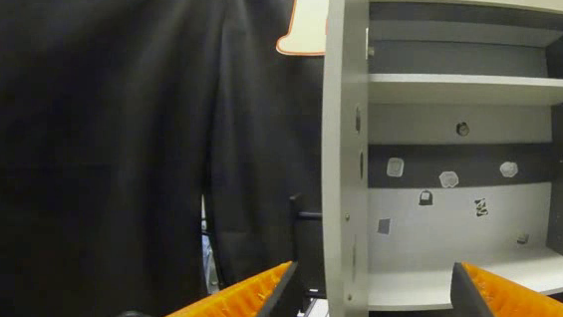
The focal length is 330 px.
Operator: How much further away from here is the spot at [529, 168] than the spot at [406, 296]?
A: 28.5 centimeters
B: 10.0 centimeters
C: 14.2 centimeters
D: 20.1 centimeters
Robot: B
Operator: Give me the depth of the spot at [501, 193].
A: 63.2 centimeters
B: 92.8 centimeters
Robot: A
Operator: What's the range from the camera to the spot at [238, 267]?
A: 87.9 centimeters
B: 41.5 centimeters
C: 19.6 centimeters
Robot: A
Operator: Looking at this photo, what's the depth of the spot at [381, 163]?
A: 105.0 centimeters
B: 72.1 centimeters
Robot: B
